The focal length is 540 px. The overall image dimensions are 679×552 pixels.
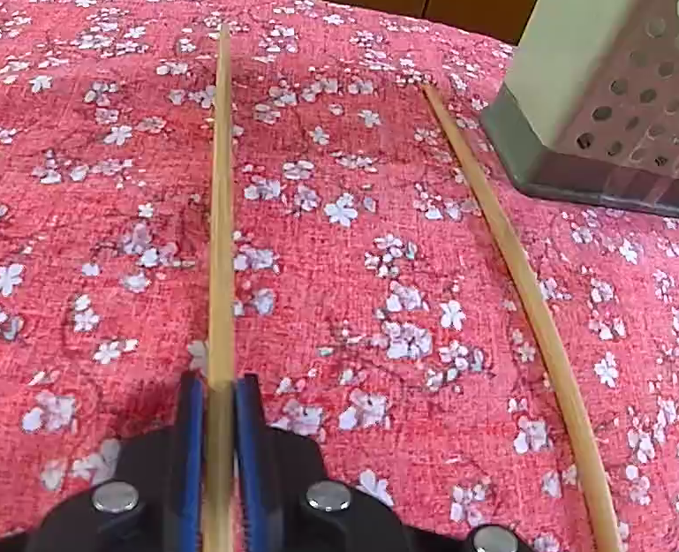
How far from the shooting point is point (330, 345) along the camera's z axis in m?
0.146

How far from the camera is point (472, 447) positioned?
0.139m

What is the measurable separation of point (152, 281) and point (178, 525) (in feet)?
0.273

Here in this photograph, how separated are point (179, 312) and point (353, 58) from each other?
0.163m

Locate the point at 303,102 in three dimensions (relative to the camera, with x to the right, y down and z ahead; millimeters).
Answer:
(-13, -70, 213)

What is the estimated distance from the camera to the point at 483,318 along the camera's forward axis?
0.167 meters

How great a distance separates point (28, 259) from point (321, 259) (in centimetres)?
8.6

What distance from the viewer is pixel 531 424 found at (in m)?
0.148

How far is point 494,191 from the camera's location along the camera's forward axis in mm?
210

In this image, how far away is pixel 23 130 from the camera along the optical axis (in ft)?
0.539

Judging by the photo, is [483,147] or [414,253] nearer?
[414,253]

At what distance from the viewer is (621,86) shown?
181 mm

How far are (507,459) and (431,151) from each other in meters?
0.125

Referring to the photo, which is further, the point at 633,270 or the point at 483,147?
the point at 483,147

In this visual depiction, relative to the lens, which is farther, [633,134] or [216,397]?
[633,134]

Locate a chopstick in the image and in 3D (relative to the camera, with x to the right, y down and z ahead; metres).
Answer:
(223, 231), at (-0.033, -0.013, 0.153)

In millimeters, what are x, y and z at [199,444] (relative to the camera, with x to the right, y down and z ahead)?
(-25, 31, 94)

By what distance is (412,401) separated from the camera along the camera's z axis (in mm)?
142
